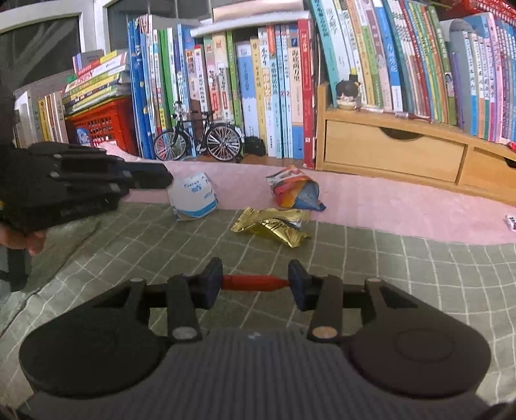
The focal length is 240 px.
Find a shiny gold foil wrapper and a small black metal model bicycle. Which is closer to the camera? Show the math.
Shiny gold foil wrapper: at (280, 225), depth ≈ 21.8 cm
Small black metal model bicycle: at (221, 139), depth ≈ 40.3 cm
Compare the depths: 21.8 < 40.3
Answer: shiny gold foil wrapper
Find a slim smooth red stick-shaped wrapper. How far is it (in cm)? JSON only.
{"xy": [257, 283], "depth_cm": 12.8}
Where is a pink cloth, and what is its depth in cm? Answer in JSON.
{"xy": [373, 203], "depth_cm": 26.5}
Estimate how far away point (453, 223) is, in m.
0.21
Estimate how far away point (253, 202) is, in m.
0.29
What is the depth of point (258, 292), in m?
0.17
